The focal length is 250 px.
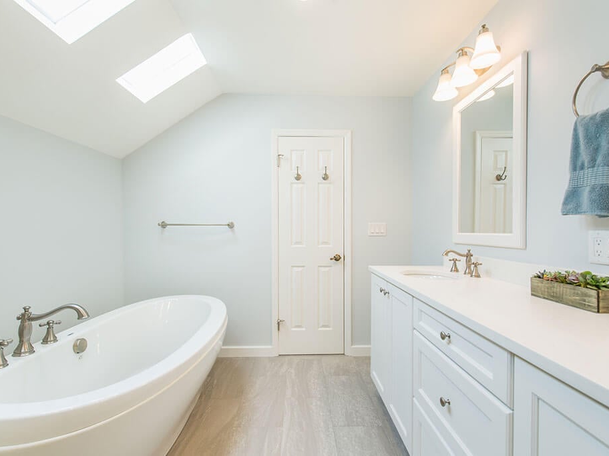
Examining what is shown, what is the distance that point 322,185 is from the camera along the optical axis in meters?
2.31

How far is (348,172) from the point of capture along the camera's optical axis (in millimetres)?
2298

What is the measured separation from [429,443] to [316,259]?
148 centimetres

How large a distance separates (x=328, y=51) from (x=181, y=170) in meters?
1.53

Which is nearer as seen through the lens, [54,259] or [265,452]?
[265,452]

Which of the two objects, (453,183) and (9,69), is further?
(453,183)

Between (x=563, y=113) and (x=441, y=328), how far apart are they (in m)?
0.99

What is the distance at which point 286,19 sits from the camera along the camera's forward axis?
4.85ft

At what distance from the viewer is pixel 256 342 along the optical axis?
2298 millimetres

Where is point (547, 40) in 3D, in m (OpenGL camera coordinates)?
(1.03, 0.80, -1.08)

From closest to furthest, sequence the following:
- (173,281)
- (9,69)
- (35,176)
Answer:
(9,69)
(35,176)
(173,281)

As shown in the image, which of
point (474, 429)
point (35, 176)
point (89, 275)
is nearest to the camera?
point (474, 429)

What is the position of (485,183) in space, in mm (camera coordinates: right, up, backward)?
(1026, 251, -1439)

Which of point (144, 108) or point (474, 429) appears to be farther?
point (144, 108)

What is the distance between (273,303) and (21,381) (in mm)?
1531

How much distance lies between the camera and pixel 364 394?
1771mm

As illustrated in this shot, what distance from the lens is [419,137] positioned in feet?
7.19

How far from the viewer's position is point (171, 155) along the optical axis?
2227 millimetres

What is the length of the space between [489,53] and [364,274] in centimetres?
171

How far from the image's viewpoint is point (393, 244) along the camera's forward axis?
7.66 ft

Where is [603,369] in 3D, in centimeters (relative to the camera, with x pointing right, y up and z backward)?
(56, -26, -48)

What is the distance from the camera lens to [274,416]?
157cm

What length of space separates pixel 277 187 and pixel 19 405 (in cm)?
188
